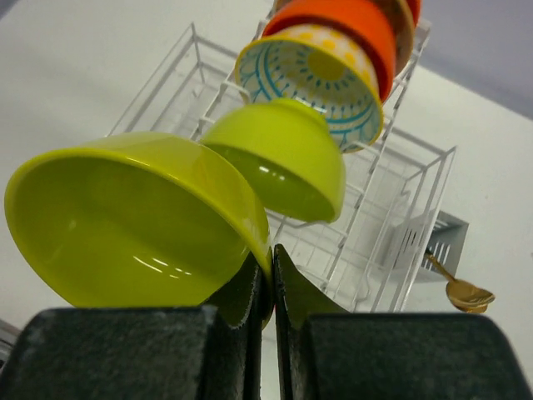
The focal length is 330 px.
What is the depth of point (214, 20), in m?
0.59
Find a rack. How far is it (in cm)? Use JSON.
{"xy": [363, 260], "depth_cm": 51.0}
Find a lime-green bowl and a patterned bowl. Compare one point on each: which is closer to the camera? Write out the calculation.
Lime-green bowl: pixel (278, 142), depth ≈ 18.3 cm
Patterned bowl: pixel (308, 62), depth ≈ 26.9 cm
Depths: 18.3 < 26.9
Closer to the camera: lime-green bowl
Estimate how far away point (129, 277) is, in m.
0.17
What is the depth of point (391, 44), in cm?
22.8
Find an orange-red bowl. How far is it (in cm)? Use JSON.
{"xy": [358, 18], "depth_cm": 21.3}
